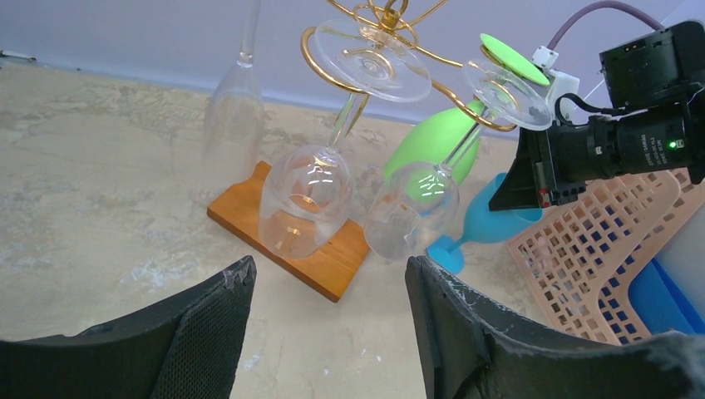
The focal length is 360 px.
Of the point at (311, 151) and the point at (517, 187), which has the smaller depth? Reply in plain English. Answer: That's the point at (311, 151).
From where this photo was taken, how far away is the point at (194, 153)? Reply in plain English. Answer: 53.3 centimeters from the camera.
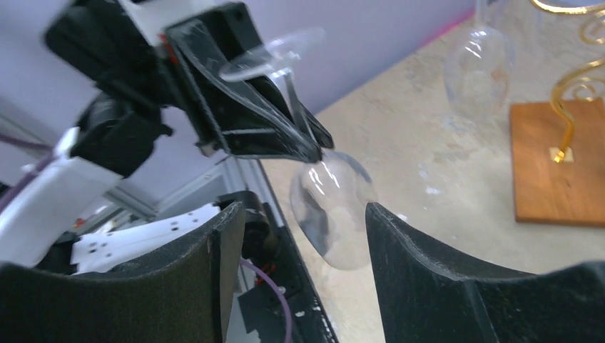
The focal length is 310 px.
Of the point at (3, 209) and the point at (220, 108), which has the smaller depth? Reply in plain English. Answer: That's the point at (220, 108).
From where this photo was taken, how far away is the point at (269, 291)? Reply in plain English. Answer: 52.3 centimeters from the camera.
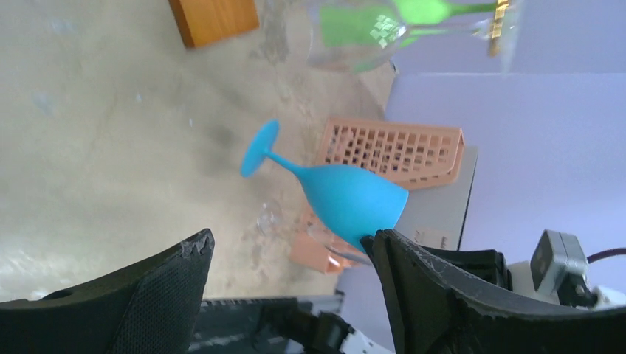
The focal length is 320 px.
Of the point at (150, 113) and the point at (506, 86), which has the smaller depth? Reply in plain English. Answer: That's the point at (150, 113).
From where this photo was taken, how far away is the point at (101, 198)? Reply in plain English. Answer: 32.9 centimeters from the camera.
